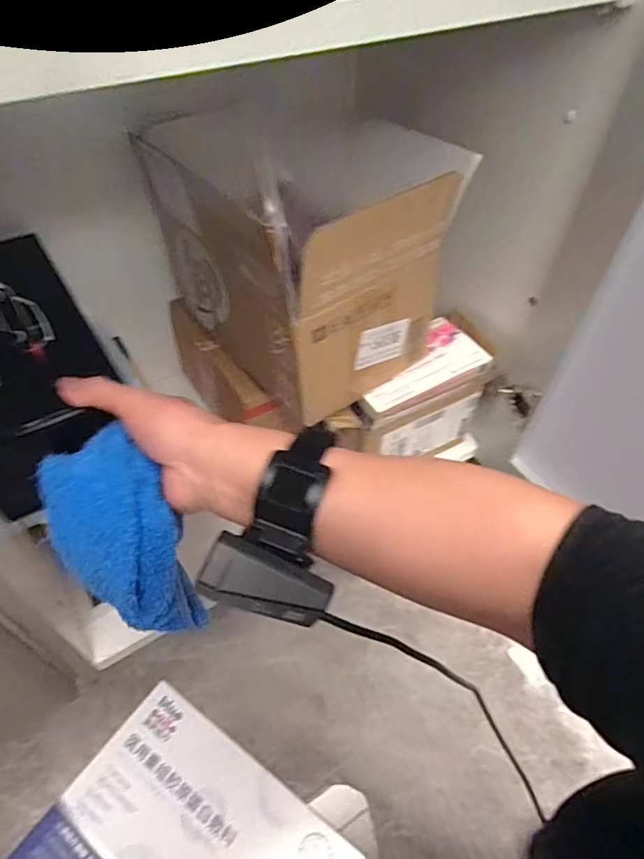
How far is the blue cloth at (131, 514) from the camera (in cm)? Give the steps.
Opposite edges: (109, 423), (195, 628)
Physical size ~ 14.5 cm
Size in pixels = sqrt((195 - 109)**2 + (628 - 423)**2) = 222 px
Focal length ~ 520 px
Depth = focal length * physical size / size in pixels = 520 * 14.5 / 222 = 34.0 cm
